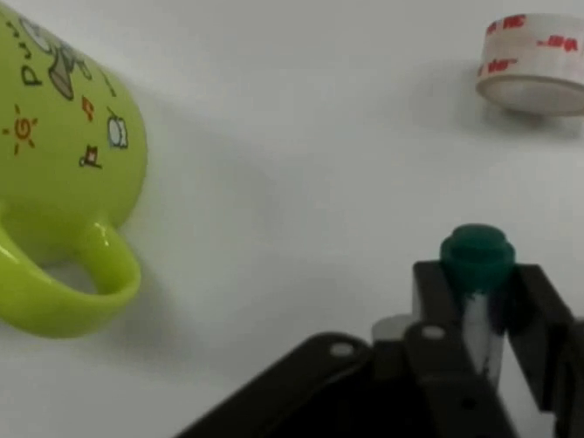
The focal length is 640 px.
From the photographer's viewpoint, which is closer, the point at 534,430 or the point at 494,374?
the point at 494,374

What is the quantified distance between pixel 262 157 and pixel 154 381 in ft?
0.300

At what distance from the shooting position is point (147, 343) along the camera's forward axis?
243 mm

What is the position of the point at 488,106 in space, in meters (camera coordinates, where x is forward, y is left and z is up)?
(0.220, -0.069, 0.040)

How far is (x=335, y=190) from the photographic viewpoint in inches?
9.09

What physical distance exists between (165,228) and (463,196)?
11.0 cm

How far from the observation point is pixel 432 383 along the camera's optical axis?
10.1 centimetres

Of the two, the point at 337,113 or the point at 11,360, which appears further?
the point at 11,360

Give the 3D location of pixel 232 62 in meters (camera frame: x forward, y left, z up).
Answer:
(0.243, 0.021, 0.058)

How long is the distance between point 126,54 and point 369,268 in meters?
0.123

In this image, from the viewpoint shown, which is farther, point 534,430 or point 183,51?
point 183,51

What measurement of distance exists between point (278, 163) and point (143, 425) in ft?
0.355

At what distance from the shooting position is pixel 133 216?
0.248 m

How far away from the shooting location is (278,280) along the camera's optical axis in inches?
9.20

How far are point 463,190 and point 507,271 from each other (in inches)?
2.61

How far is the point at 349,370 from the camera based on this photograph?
11.4cm

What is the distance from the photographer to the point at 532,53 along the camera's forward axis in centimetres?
18.0

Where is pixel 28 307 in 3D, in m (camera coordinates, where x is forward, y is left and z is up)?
(0.174, 0.067, -0.023)

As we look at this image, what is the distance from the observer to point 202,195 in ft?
0.795

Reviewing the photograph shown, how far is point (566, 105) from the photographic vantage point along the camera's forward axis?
201 millimetres

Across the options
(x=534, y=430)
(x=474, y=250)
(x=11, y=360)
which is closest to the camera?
(x=474, y=250)

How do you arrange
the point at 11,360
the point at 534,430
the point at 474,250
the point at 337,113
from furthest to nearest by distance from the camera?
the point at 11,360, the point at 337,113, the point at 534,430, the point at 474,250

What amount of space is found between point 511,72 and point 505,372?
0.328 feet
